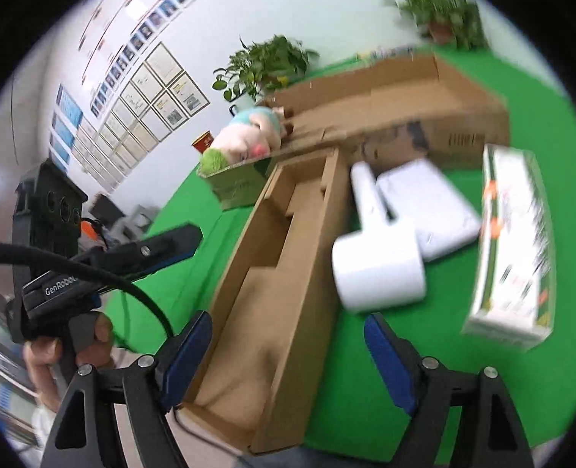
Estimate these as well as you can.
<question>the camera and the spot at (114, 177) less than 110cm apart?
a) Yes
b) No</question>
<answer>b</answer>
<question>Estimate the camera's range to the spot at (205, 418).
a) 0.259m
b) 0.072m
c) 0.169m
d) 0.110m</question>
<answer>d</answer>
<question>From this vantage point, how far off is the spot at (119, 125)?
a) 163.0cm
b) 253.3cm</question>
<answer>a</answer>
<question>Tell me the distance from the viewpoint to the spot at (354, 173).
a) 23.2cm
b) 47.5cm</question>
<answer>a</answer>
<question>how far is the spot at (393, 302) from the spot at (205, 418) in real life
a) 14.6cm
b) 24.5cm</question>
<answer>a</answer>
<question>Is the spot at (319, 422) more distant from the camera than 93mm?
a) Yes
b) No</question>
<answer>a</answer>
